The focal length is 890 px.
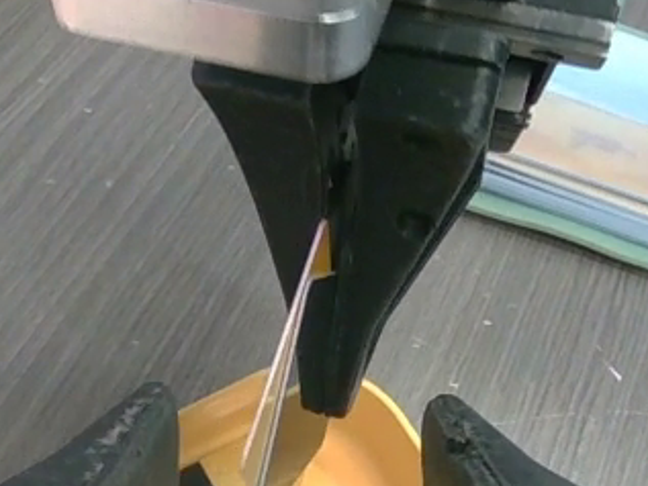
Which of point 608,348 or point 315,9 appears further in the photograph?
point 608,348

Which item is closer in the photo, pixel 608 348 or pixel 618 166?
pixel 608 348

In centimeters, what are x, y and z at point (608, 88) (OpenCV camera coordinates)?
(14.4, -7.8, 45.6)

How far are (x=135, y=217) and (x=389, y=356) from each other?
0.122m

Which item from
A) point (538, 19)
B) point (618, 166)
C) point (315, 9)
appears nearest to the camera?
point (315, 9)

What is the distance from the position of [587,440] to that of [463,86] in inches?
9.54

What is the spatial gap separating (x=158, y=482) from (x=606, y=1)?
10.9cm

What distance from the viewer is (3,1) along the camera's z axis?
17.01 inches

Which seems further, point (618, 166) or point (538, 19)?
point (618, 166)

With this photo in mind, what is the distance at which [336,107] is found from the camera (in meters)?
0.172

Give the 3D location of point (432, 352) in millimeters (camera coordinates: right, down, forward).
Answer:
(44, 45, 362)

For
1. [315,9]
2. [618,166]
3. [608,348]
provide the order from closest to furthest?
1. [315,9]
2. [608,348]
3. [618,166]

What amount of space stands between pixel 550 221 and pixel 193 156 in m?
0.163

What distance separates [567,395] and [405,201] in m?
0.214

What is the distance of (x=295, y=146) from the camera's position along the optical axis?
0.564 feet

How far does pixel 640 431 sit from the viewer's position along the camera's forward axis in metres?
0.357

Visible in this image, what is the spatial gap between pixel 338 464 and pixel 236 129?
7.09 inches

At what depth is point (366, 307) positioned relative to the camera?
0.674 ft

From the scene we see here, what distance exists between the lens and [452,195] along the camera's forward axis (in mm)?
172

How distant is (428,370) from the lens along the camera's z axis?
35.6cm

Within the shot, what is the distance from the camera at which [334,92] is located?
6.61 inches

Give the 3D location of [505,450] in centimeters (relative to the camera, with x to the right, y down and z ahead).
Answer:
(2.3, 2.7, 11.2)

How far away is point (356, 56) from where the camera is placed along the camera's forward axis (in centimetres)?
10.8
